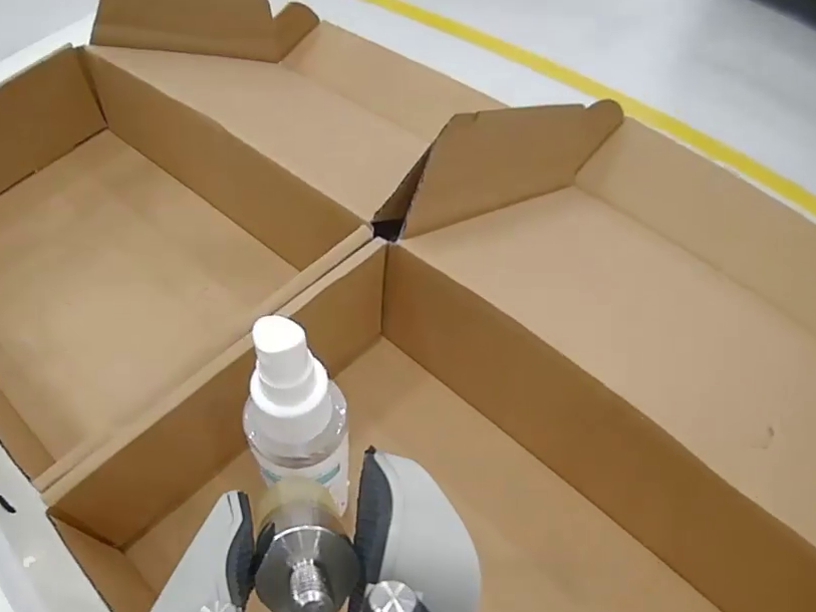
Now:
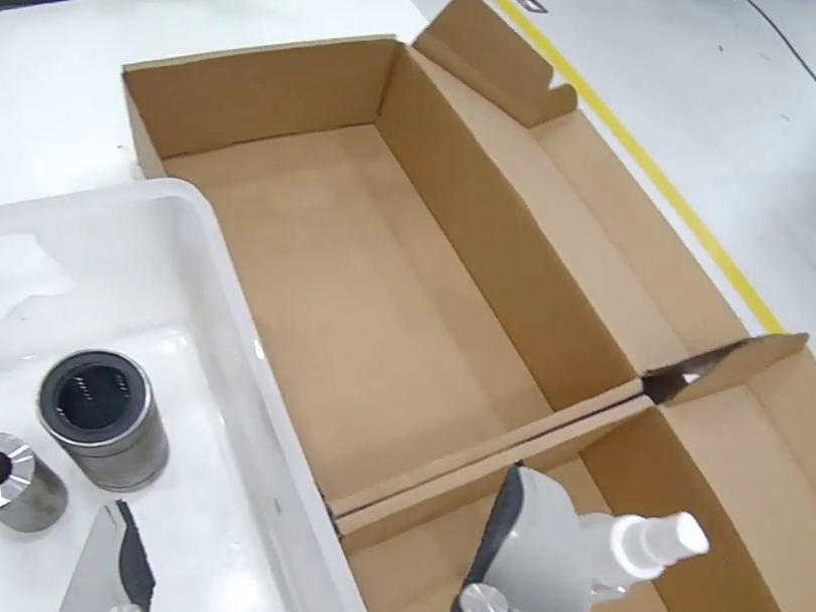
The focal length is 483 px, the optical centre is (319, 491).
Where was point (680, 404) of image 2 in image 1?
[431, 231]
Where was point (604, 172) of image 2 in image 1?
[361, 62]
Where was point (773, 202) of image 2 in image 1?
[663, 32]
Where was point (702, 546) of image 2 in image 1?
[296, 338]
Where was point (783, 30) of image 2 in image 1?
out of view
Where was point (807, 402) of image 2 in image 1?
[652, 170]
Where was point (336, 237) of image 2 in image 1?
[87, 242]
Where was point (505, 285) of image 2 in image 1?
[247, 207]
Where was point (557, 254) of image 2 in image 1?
[255, 148]
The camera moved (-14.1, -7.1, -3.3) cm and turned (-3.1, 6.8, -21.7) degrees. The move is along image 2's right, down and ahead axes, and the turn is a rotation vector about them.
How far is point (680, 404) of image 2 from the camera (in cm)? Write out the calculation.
Same point in image 1: (431, 231)
Lens distortion: too large to triangulate
Depth by eye ≈ 28.5 cm
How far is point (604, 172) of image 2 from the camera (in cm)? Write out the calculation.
Same point in image 1: (361, 62)
Lens distortion: too large to triangulate
Depth by eye ≈ 44.4 cm
